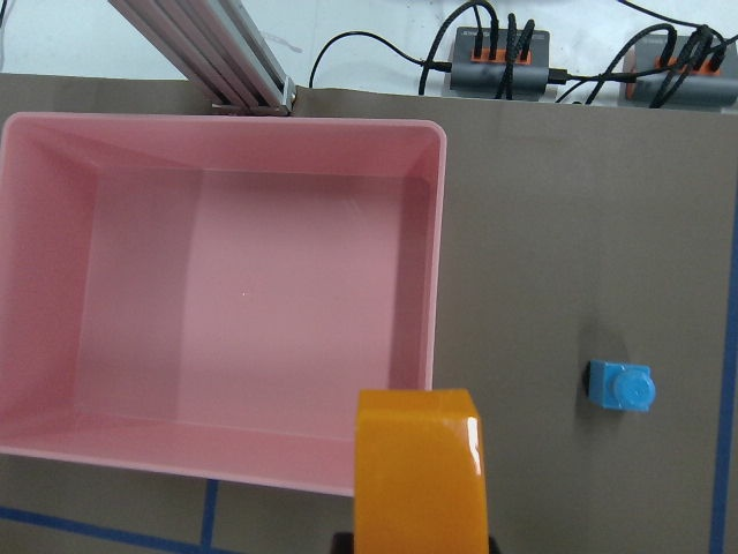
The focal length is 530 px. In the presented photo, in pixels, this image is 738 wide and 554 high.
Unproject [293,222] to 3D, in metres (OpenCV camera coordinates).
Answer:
(-0.066, -0.045, 0.456)

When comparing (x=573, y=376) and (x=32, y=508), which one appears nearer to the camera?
(x=573, y=376)

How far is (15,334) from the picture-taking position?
40.1 centimetres

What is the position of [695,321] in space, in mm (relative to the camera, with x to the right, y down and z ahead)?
(251, 36, 411)

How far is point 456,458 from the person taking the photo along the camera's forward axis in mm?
132

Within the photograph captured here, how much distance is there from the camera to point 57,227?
436 millimetres

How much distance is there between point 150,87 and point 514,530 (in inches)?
19.29

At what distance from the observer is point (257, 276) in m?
0.46

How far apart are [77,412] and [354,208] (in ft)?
0.98

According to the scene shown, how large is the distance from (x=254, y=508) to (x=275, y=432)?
0.211 feet

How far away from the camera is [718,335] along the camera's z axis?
0.41 m

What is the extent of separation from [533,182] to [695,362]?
18.6 centimetres

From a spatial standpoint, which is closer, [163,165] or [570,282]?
[570,282]

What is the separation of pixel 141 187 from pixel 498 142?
1.030 feet

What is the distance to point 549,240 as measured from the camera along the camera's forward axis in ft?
1.41

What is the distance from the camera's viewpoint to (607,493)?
0.41 m

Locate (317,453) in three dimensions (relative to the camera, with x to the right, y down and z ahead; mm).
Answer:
(-39, 133, 398)

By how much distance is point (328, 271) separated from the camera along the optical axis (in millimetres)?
448

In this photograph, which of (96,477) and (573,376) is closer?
(573,376)

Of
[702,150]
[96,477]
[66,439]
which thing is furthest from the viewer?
[96,477]

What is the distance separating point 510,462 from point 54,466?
0.39 m

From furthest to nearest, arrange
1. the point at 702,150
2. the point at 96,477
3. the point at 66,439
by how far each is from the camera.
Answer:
the point at 96,477
the point at 702,150
the point at 66,439

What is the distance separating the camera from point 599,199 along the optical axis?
428 millimetres
